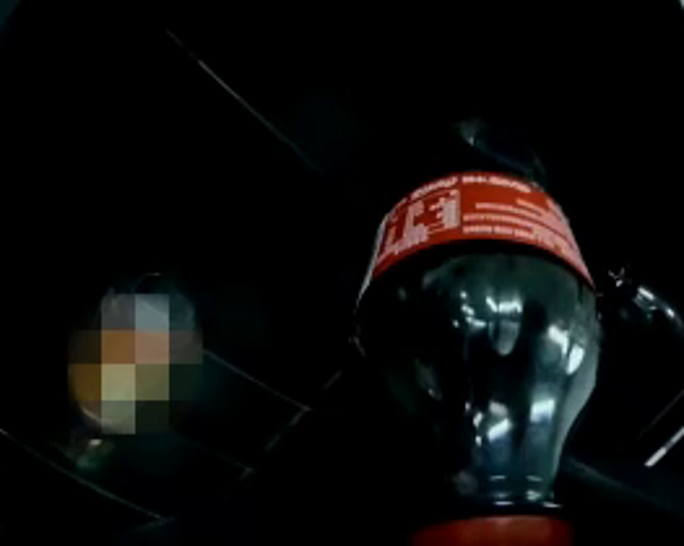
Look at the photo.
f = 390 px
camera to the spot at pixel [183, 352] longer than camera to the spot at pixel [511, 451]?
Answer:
yes
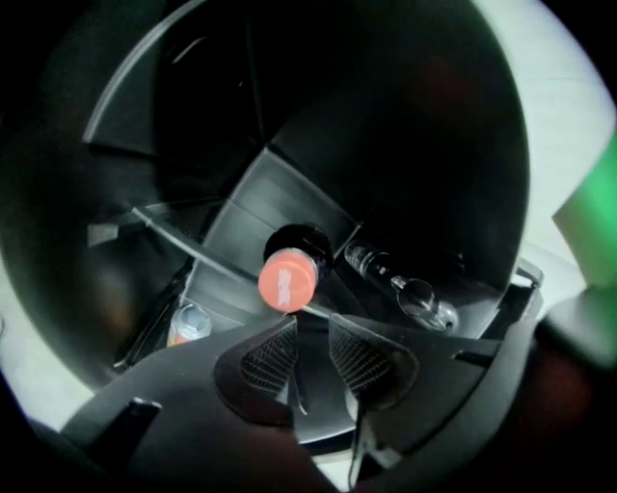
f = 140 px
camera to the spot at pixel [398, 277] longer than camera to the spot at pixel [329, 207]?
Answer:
no
